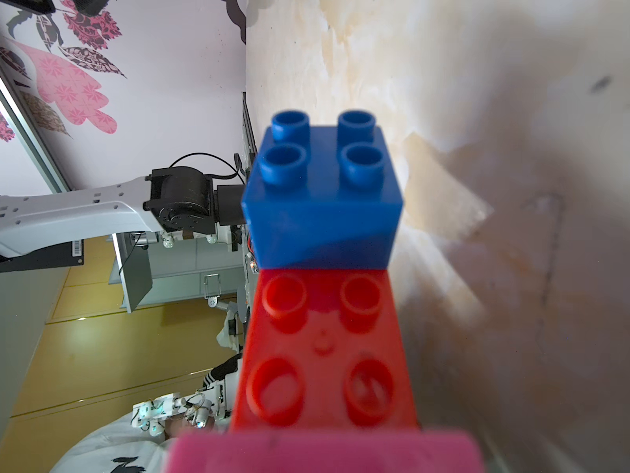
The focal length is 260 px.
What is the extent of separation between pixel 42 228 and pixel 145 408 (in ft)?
1.983

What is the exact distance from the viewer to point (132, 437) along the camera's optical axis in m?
0.886

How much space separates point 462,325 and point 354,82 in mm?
108

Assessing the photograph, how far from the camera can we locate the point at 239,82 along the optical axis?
60.7 cm

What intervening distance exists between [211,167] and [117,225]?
401 millimetres

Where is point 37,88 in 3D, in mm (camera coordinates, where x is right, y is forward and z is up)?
(-539, 526, 269)

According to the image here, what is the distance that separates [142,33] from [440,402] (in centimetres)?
69.6

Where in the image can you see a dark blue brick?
(323, 192)

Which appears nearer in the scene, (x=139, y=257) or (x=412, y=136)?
(x=412, y=136)

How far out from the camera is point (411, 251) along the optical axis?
9.7 centimetres

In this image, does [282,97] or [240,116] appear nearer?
[282,97]

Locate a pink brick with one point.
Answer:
(323, 450)

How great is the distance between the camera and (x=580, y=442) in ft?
0.172

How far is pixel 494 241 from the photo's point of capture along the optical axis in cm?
6.6

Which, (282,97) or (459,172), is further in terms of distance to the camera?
(282,97)

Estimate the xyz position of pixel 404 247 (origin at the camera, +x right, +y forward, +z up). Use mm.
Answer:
(34, 101, -4)

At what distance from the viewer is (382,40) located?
0.102 m

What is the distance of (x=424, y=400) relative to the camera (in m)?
0.096

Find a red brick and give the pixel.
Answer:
(323, 348)

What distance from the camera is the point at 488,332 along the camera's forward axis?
0.229 ft
